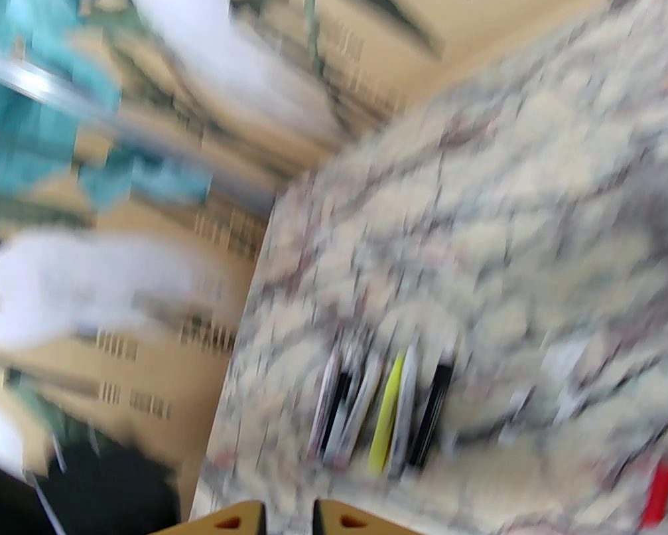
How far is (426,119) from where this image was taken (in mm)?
574

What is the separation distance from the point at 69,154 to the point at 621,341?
2.885 ft

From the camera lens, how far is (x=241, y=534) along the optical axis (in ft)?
0.227

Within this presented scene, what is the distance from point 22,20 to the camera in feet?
1.749

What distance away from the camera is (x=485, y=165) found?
44.9cm

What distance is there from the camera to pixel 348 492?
411mm

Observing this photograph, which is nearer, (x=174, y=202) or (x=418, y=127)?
(x=418, y=127)

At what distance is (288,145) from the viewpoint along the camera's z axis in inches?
30.95

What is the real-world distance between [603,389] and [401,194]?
361 millimetres

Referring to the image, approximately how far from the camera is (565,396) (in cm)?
28.2

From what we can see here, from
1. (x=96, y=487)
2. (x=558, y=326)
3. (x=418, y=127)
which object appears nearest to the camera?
(x=96, y=487)

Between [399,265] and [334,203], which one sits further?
[334,203]

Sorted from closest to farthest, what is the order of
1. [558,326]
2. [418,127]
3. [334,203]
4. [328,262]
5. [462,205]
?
1. [558,326]
2. [462,205]
3. [418,127]
4. [328,262]
5. [334,203]

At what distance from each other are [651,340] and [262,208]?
814 millimetres

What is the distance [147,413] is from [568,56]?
0.831 metres

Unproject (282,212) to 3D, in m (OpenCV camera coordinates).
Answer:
(-0.095, -0.104, 0.835)

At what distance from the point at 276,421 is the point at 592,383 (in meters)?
0.412

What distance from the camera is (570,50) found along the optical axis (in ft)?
1.287

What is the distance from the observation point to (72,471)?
109 millimetres

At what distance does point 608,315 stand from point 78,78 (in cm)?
87.7

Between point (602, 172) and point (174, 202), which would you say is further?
point (174, 202)

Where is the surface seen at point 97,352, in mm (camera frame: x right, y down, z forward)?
(-405, 150, 686)

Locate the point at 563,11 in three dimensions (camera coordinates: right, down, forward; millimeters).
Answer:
(286, -303, 410)
